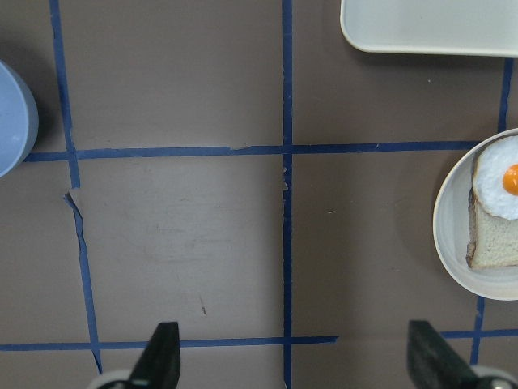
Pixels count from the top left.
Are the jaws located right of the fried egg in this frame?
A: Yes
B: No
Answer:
B
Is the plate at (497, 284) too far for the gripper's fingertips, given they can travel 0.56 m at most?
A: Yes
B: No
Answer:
B
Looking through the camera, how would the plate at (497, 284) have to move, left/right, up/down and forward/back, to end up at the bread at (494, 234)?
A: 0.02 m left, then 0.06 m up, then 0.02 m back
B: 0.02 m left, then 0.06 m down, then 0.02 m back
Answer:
A
